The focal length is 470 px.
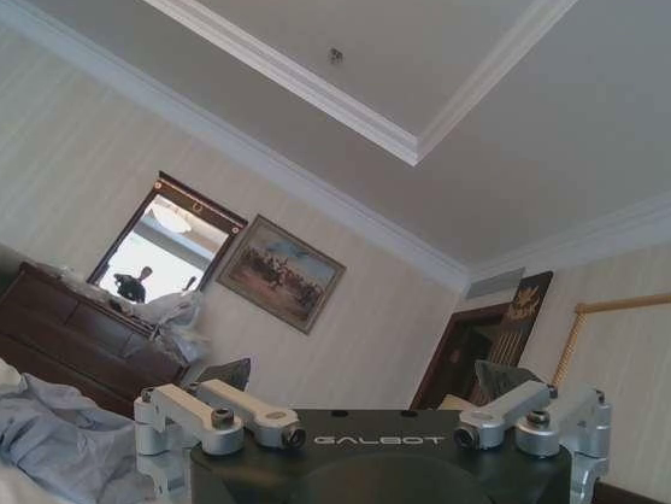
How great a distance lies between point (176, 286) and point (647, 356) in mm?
2818

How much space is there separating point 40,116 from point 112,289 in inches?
54.86

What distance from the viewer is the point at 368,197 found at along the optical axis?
142.06 inches

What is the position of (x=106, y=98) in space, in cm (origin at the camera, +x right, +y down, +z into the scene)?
(-171.7, -115.4, 356.3)

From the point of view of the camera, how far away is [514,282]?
308.7 centimetres

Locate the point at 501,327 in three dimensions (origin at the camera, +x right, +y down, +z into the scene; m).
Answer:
(1.018, 0.461, 2.867)

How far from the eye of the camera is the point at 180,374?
9.293 feet

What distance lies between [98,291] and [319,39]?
6.553 ft

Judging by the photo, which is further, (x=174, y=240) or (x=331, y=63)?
(x=174, y=240)

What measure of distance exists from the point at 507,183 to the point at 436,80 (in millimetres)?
714

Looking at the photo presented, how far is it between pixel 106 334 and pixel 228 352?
2.805 ft

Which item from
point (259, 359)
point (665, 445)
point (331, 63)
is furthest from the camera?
point (259, 359)

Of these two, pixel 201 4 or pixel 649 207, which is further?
pixel 201 4

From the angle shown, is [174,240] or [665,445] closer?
[665,445]

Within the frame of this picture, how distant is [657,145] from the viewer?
6.287ft

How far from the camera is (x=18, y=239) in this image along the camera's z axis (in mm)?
3241

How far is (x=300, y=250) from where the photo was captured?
3.625 meters

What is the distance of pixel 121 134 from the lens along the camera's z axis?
3532mm

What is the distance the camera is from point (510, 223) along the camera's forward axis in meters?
2.973

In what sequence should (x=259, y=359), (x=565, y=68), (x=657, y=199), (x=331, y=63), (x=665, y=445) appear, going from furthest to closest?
(x=259, y=359), (x=331, y=63), (x=657, y=199), (x=565, y=68), (x=665, y=445)

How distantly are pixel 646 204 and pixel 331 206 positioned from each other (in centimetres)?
215.7

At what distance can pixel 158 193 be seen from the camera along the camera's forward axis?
3.459 meters

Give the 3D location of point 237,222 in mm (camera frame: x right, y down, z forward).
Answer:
(-723, -219, 3530)
